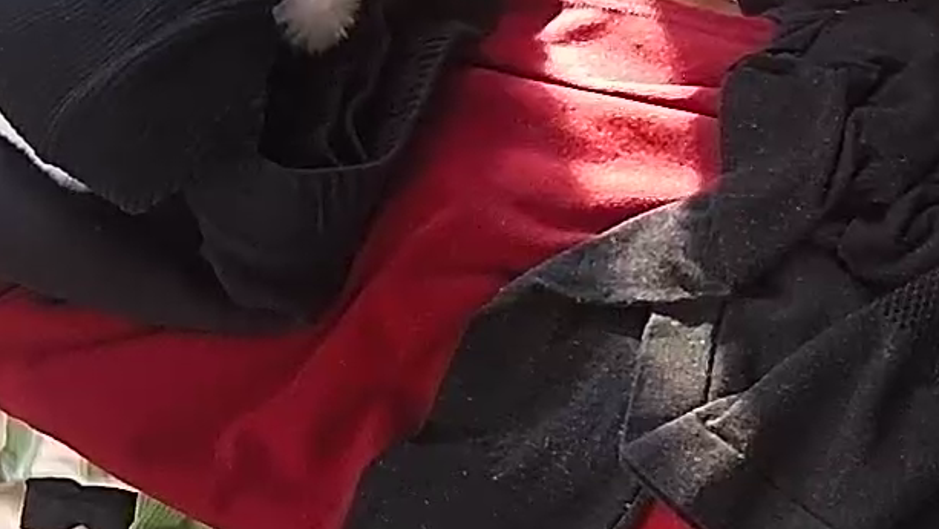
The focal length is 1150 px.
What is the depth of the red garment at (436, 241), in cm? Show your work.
Real span ~ 34.9 cm
Endpoints: (83, 455), (745, 55)
Apparent span = sqrt((745 - 83)**2 + (455 - 55)**2) = 773 px
Depth = focal length * real span / apparent span = 1150 * 34.9 / 773 = 51.9 cm
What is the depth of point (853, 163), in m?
0.416
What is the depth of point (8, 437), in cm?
50.7
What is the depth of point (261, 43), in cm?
43.0
